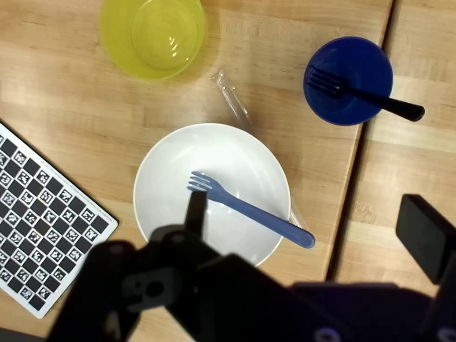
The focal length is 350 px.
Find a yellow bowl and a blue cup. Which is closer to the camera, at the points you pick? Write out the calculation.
Yellow bowl: at (153, 29), depth ≈ 42.7 cm
Blue cup: at (349, 57), depth ≈ 37.4 cm
Comparison: 37.4 < 42.7
Answer: blue cup
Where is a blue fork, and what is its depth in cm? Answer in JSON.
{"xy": [201, 183], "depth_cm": 43.6}
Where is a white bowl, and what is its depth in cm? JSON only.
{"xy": [212, 148], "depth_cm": 42.2}
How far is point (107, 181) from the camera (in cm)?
47.0
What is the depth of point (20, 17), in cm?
44.1
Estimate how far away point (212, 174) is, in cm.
43.6
